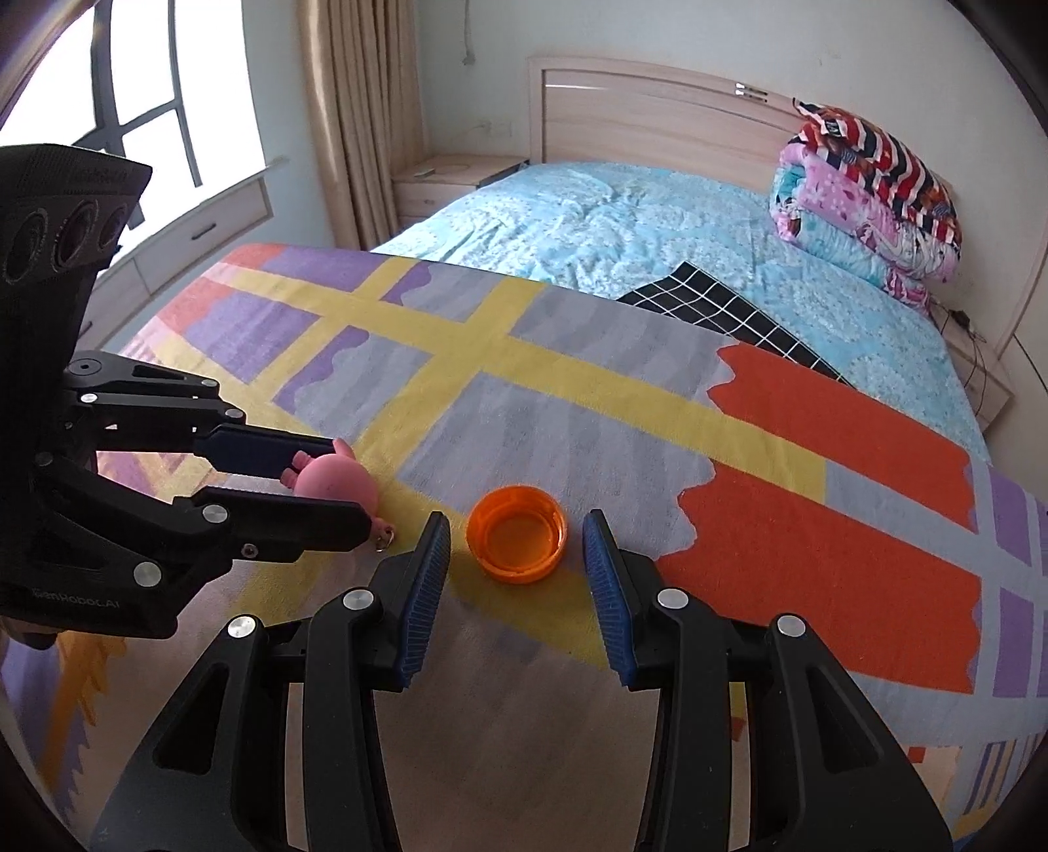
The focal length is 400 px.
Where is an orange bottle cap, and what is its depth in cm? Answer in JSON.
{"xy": [518, 527], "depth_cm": 13.0}
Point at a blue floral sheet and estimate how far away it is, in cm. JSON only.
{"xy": [602, 229], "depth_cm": 88.0}
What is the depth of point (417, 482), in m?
0.15
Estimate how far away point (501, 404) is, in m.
0.17
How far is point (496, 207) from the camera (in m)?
1.01
